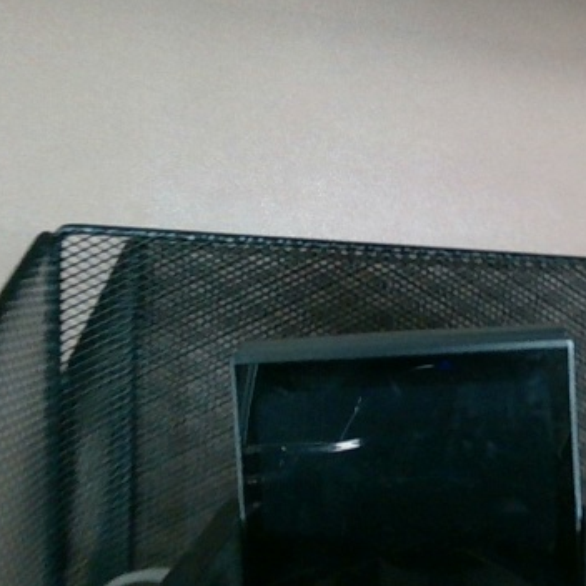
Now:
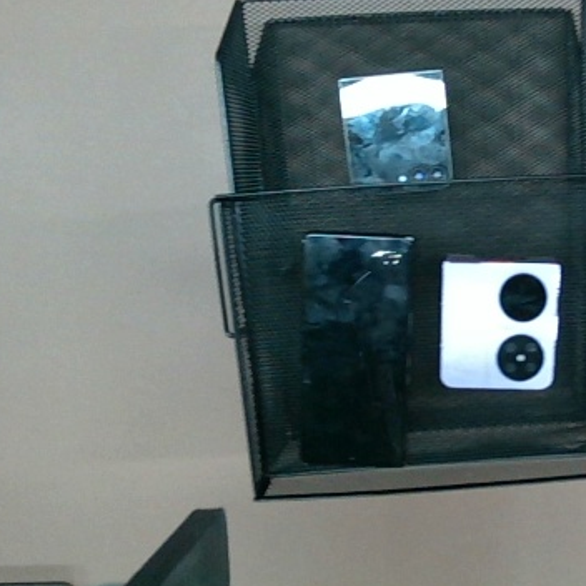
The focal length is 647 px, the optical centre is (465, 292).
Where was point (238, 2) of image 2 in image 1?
[51, 236]
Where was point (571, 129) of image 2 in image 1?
out of view
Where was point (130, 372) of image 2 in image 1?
out of view
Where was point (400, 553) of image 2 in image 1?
out of view
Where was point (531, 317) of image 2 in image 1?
out of view
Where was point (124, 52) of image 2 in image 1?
out of view
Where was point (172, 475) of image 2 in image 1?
out of view
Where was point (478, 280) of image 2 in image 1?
out of view
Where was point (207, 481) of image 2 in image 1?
out of view
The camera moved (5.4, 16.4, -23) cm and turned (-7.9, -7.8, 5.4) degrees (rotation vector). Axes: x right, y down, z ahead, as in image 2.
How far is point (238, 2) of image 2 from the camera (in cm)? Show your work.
Same point in image 1: (51, 236)
Lens distortion: small
With the camera's turn undone = (51, 236) rotated by (7.9, 7.8, -5.4) degrees = (153, 185)
Disparity in y = 185 − 2 = 183 px
Pixels from centre = 185 − 292 = -107 px
Depth = (focal length × move down − pixels from centre × move ahead) ÷ disparity = (647 × 16.4 − (-107) × (-23)) ÷ 183 = (10610.8 − 2461) ÷ 183 = 8149.8 ÷ 183 = 44.5 cm
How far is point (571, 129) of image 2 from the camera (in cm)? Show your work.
Same point in image 1: out of view, so can't triangulate
Depth ≈ 53.5 cm
